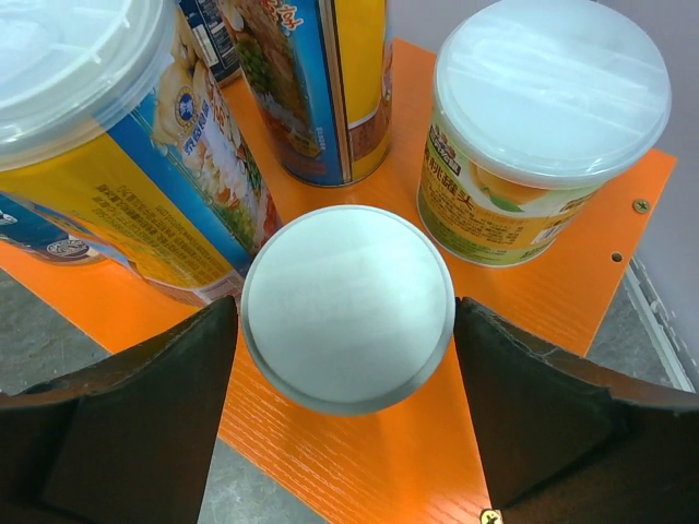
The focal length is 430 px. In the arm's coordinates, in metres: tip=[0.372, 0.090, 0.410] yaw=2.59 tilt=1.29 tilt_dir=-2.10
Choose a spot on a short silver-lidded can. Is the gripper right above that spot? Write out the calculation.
Short silver-lidded can: at (347, 288)
Spot straight below the gripper: (344, 311)
Offset right in the image ≈ 0.003 m
Offset up in the image ≈ 0.001 m
Image right, in the arm's axes = (cos(yaw), sin(yaw)) = (cos(2.59), sin(2.59)) = (-0.852, 0.524)
Image up, in the arm's axes = (-sin(yaw), cos(yaw)) = (-0.524, -0.852)
Move = offset right * image right + offset up * image up = 0.003 * (-0.852, 0.524) + 0.001 * (-0.524, -0.852) = (-0.003, 0.001) m
Goal = tip + move = (0.372, 0.090) + (-0.003, 0.001) = (0.369, 0.091) m
Length of the move = sqrt((-0.003)^2 + 0.001^2) = 0.003 m
Lined up (within 0.02 m)? 0.003 < 0.02, so yes
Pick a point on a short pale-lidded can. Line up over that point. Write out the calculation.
Short pale-lidded can: at (546, 131)
Spot straight below the gripper: (344, 311)
Offset right in the image ≈ 0.066 m
Offset up in the image ≈ 0.045 m
Image right, in the arm's axes = (cos(yaw), sin(yaw)) = (cos(2.59), sin(2.59)) = (-0.852, 0.524)
Image up, in the arm's axes = (-sin(yaw), cos(yaw)) = (-0.524, -0.852)
Move = offset right * image right + offset up * image up = 0.066 * (-0.852, 0.524) + 0.045 * (-0.524, -0.852) = (-0.080, -0.004) m
Goal = tip + move = (0.372, 0.090) + (-0.080, -0.004) = (0.292, 0.086) m
Length of the move = sqrt((-0.080)^2 + (-0.004)^2) = 0.080 m
Lined up to begin with (within 0.02 m)? 0.080 >= 0.02, so no
